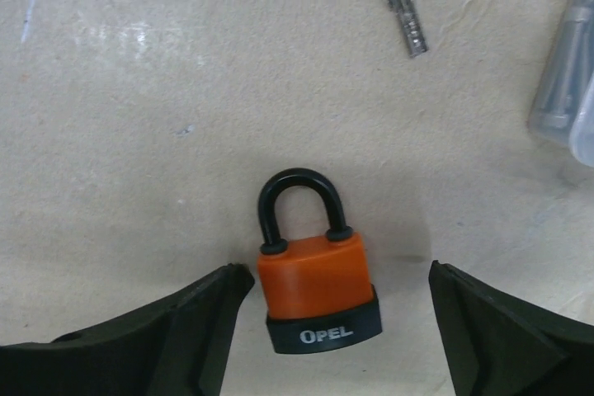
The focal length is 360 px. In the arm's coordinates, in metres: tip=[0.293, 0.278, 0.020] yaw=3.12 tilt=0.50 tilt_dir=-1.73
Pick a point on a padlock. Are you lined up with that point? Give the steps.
Padlock: at (323, 317)
Spot straight below the gripper: (336, 266)
Error right in the image ~ -0.006 m
Error up in the image ~ -0.013 m
Image right, in the arm's axes = (cos(yaw), sin(yaw)) = (cos(3.12), sin(3.12)) = (-1.000, 0.022)
Image up, in the arm's axes = (-sin(yaw), cos(yaw)) = (-0.022, -1.000)
Move = error right * image right + error up * image up = -0.006 * (-1.000, 0.022) + (-0.013) * (-0.022, -1.000) = (0.006, 0.013) m
New position = tip + move = (0.293, 0.278) + (0.006, 0.013) = (0.299, 0.291) m
Length of the move = sqrt(0.006**2 + 0.013**2) = 0.014 m
Lined up (within 0.02 m)? 0.014 < 0.02, so yes
